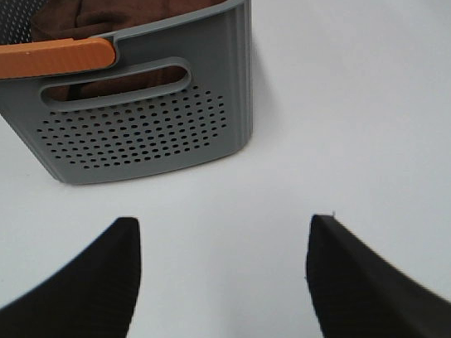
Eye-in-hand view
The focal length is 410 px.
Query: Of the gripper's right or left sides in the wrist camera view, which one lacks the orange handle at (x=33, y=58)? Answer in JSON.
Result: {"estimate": "right"}
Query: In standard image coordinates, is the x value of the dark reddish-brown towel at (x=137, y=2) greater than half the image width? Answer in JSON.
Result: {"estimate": "no"}
